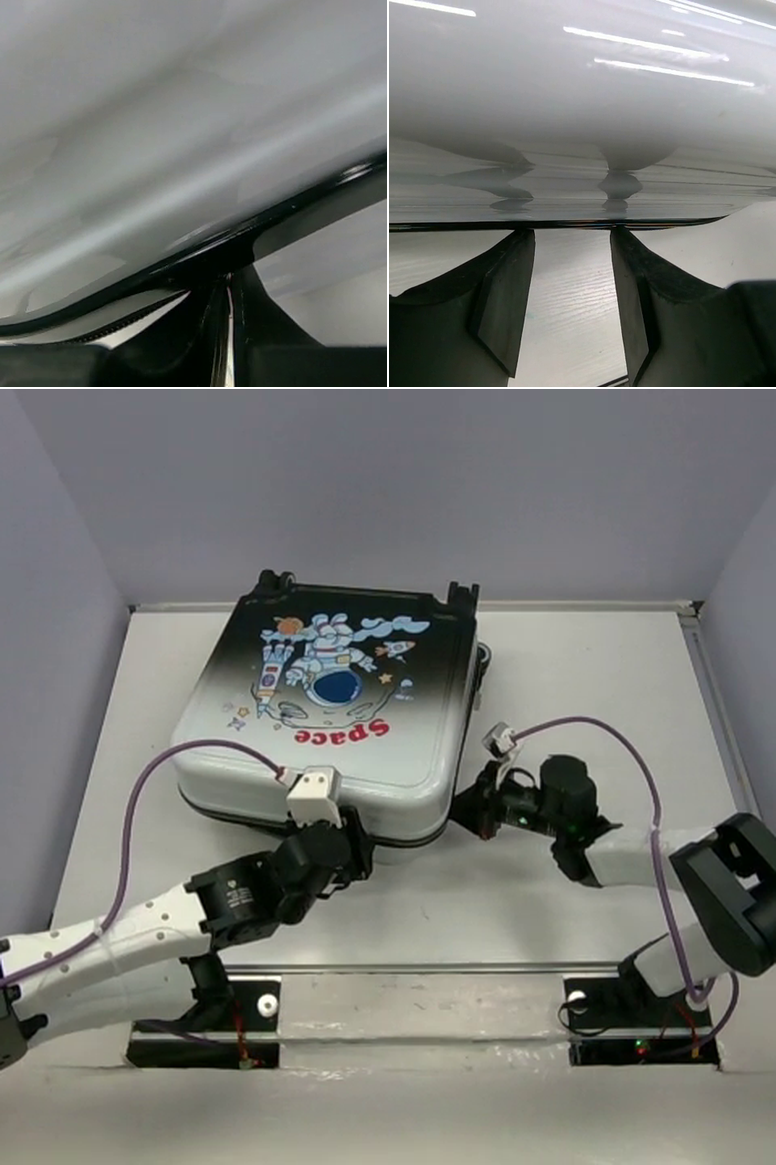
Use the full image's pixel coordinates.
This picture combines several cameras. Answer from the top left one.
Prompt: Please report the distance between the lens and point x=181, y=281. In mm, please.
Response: ~113 mm

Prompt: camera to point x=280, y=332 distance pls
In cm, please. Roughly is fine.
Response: ~8 cm

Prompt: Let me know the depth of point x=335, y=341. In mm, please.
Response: ~199 mm

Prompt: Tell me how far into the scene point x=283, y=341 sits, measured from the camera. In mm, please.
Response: ~77 mm

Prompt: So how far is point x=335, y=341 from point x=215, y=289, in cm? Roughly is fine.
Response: ~11 cm

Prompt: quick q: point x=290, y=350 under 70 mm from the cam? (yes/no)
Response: yes

